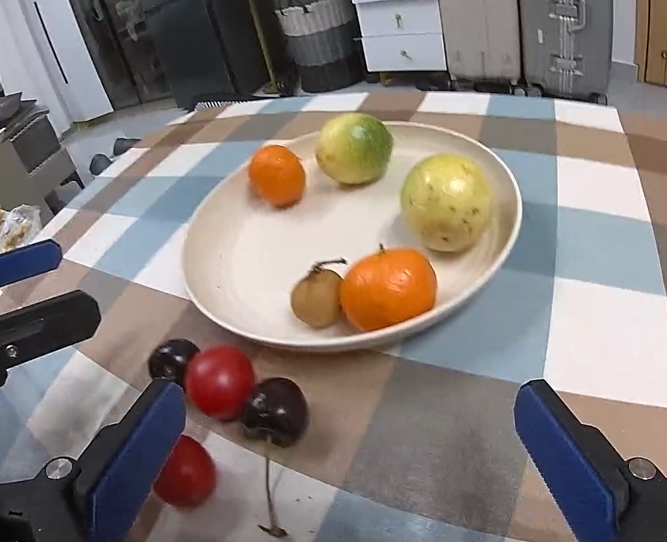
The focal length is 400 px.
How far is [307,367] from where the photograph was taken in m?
0.183

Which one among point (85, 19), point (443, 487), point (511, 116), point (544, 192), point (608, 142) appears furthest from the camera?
point (85, 19)

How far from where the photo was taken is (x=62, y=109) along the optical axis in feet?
8.764

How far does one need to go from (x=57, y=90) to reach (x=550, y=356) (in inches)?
146.66

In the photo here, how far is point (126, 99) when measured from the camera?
2.374m

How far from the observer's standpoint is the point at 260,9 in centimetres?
163.5

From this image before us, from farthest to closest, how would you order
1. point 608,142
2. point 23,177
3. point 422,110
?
point 23,177, point 422,110, point 608,142

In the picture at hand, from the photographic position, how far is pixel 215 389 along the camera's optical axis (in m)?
0.155

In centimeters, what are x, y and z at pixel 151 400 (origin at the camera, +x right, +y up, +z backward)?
(-4.7, -3.3, -9.3)

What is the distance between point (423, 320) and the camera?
5.96 inches

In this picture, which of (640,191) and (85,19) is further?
(85,19)

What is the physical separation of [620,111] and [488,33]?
119.7 cm

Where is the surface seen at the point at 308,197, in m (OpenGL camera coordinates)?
(-0.017, 0.051, -0.275)

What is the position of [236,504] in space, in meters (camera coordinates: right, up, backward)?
(-0.040, -0.094, -0.139)

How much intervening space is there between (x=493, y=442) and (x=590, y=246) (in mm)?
126

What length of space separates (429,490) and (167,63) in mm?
2369

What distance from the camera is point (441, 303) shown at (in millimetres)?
181

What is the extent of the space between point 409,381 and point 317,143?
0.166 meters

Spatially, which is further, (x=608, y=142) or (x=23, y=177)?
(x=23, y=177)

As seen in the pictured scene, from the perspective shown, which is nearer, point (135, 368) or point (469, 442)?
point (469, 442)

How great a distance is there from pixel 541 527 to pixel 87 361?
0.838ft

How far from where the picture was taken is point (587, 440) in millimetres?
71

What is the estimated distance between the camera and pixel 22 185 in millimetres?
1002
